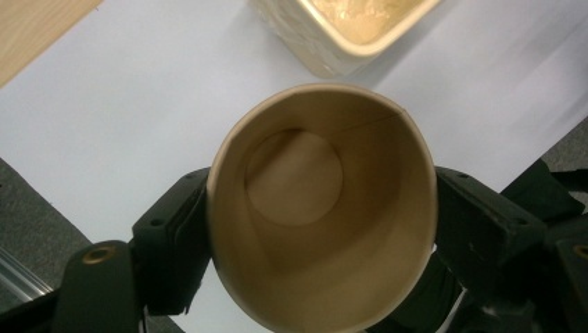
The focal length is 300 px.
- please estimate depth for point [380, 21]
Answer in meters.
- 0.362 m
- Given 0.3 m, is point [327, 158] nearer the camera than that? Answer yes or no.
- yes
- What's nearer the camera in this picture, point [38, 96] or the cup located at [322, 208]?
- the cup located at [322, 208]
